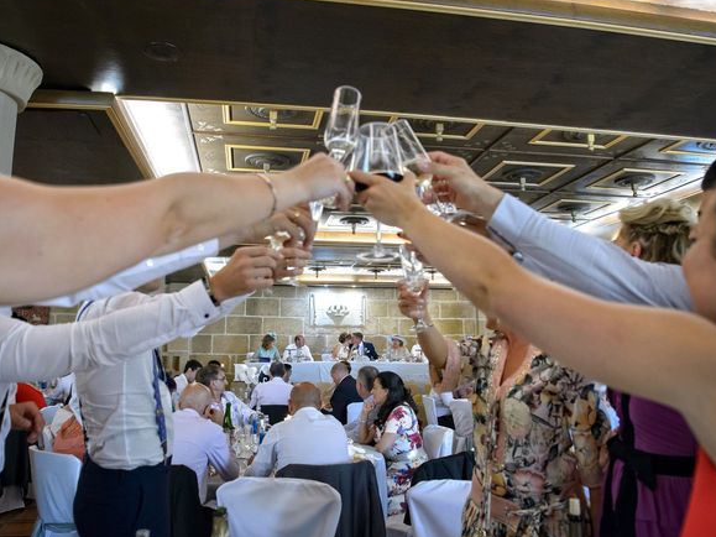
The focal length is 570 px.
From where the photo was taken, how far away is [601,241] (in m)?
1.26

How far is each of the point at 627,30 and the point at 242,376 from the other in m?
8.78

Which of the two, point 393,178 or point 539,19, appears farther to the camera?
point 539,19

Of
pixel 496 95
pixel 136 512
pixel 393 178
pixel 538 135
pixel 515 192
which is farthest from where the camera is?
pixel 515 192

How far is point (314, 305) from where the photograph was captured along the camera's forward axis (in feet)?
52.7

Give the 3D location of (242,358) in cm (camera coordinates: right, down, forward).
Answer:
(-311, 242, 1542)

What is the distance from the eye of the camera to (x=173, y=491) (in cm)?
281

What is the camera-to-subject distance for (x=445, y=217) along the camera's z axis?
1.49 meters

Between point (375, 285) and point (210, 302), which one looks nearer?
point (210, 302)

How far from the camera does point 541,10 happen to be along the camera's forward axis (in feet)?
10.1

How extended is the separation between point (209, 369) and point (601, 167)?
4.83 meters

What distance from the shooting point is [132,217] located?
76 centimetres

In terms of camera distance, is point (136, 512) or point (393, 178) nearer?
point (393, 178)

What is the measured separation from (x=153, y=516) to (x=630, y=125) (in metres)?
4.34

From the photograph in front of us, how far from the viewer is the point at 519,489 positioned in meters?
1.67

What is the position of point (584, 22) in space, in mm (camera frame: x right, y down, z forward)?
(1239, -1345, 3133)

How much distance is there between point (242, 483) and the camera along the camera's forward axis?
243cm

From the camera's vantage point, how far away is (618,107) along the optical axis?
4.22 m

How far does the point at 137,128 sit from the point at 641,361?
507 cm

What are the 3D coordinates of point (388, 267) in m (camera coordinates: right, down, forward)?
(0.75, -0.02, 13.83)

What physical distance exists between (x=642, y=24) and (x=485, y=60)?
2.86 feet

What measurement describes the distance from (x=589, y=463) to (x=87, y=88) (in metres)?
3.87

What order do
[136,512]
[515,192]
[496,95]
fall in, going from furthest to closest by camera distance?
[515,192] > [496,95] > [136,512]
